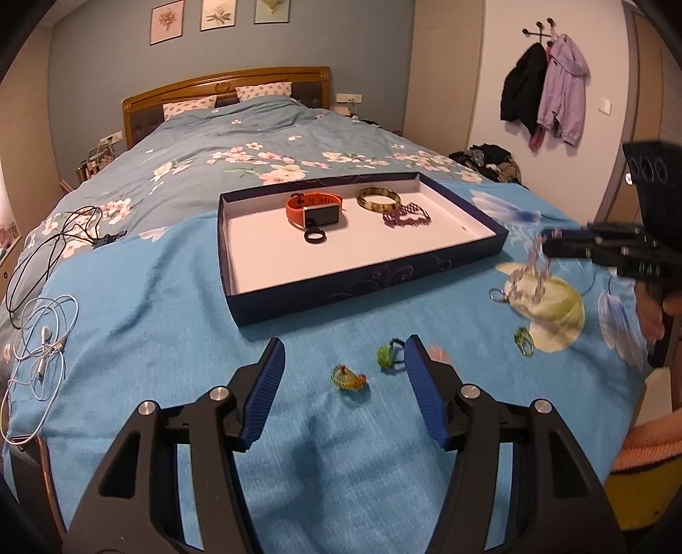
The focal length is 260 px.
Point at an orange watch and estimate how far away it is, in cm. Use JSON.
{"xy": [309, 210], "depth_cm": 27.2}
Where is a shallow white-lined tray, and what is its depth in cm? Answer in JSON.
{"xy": [268, 252], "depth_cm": 25.2}
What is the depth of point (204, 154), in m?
0.678
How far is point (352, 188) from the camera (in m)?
0.355
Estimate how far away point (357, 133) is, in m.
1.159
